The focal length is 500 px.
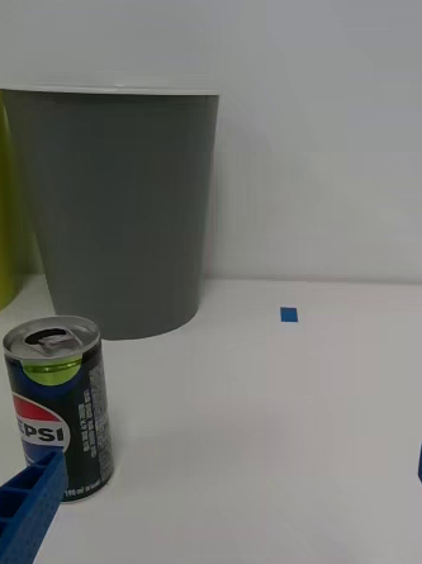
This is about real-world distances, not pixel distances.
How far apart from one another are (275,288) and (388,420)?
275 mm

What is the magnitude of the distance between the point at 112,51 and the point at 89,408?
0.429 metres

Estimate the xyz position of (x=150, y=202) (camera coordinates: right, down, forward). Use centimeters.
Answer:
(-5.2, -6.9, 44.2)

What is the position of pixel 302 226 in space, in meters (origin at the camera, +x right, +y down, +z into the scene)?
(0.115, -0.069, 0.628)

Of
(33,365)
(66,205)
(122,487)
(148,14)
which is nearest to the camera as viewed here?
(33,365)

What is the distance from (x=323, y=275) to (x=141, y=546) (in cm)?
45.3

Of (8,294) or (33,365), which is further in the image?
(8,294)

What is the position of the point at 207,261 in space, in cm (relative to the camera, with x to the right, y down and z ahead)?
(-0.4, -2.5, 65.3)

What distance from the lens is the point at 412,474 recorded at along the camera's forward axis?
12.55 inches

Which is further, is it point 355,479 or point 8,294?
point 8,294

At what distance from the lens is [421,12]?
527 mm

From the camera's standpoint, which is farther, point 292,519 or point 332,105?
point 332,105

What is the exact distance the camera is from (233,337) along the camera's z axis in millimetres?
501

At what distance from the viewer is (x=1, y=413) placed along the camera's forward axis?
1.253 ft

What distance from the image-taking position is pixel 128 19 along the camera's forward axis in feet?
1.806

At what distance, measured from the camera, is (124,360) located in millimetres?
459

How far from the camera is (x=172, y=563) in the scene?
259 mm

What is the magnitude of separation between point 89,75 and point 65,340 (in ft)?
1.295

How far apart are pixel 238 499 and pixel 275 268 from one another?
1.275 ft

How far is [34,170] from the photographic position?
436 millimetres

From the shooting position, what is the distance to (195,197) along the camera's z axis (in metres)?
0.478

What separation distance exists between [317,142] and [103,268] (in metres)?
0.296

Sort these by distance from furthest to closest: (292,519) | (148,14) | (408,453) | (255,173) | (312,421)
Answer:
(255,173), (148,14), (312,421), (408,453), (292,519)
